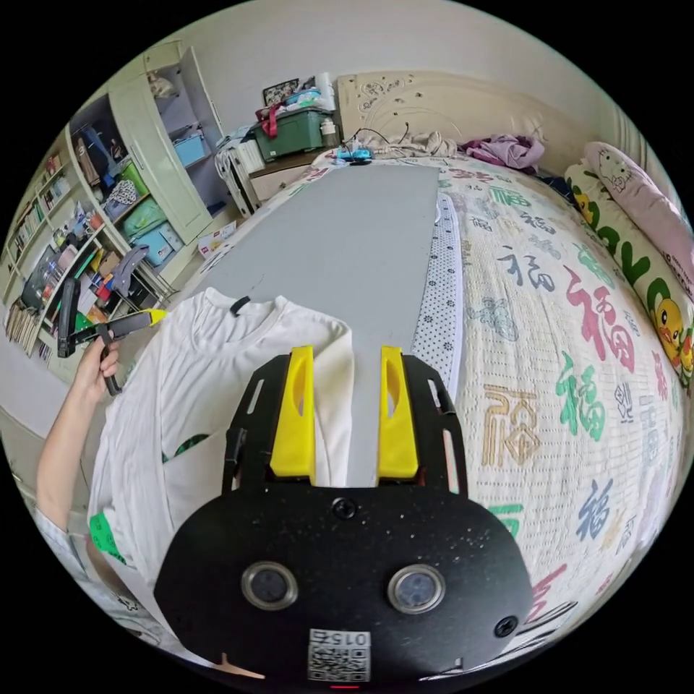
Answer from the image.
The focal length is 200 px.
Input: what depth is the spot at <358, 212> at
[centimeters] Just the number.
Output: 36.6
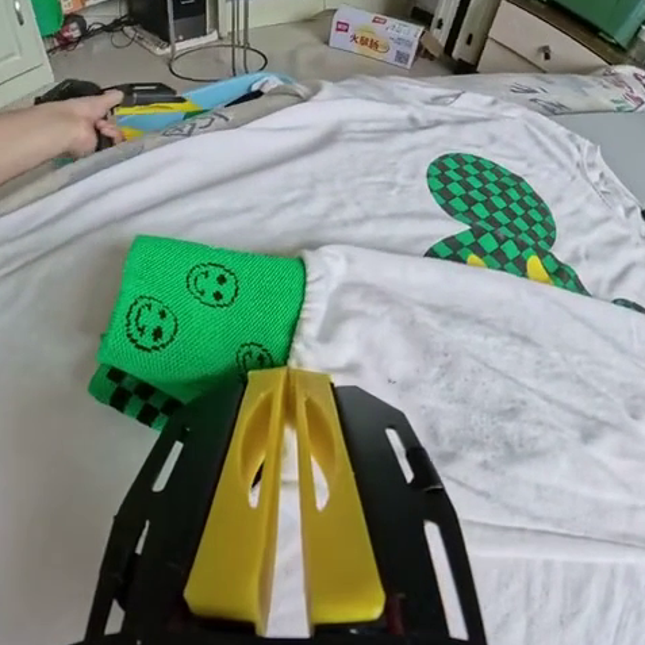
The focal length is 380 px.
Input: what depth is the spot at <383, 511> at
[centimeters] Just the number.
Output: 7.0
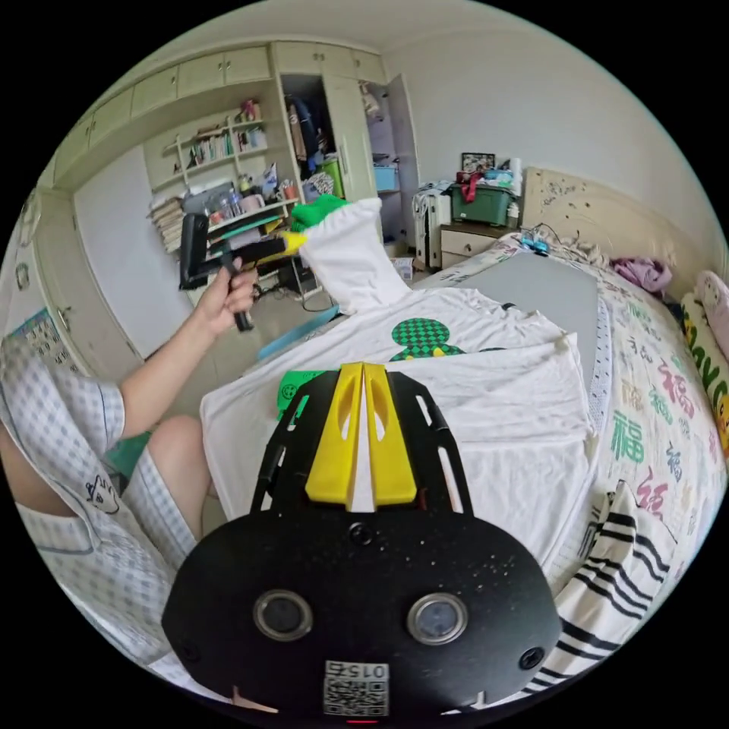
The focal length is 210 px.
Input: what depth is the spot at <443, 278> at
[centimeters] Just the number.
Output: 68.9
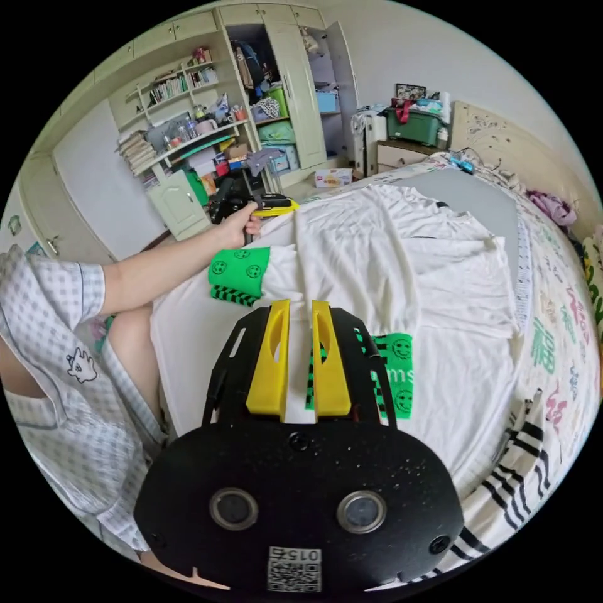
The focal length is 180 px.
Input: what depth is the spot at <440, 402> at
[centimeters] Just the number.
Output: 13.0
